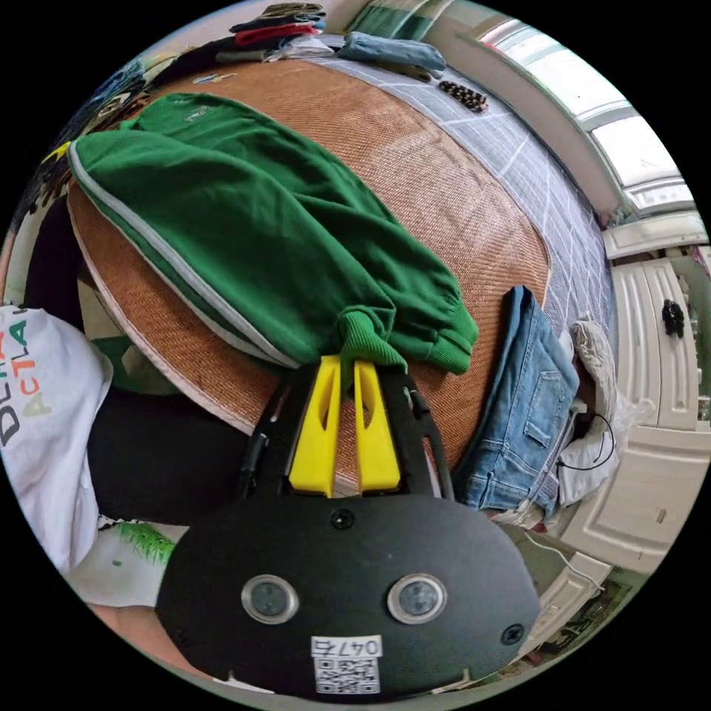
1. Distance, the woven mat at pixel (445,193) to the point at (505,439)?
The estimated distance from the point at (505,439) to the woven mat at pixel (445,193) is 45.0cm.
2. camera-to-point at (435,223) minus camera-to-point at (190,335)?
Depth-wise, the point at (435,223) exceeds the point at (190,335) by 10.6cm.
3. What distance is the point at (509,389) from the camera at?
Measured from the camera, the point at (509,389) is 28.8cm away.
4. What's the depth to the point at (512,278)?
The distance from the camera to the point at (512,278) is 34.3cm.
5. From this vantage point, how far off is the point at (505,439)?
The point at (505,439) sits 27.5cm from the camera.
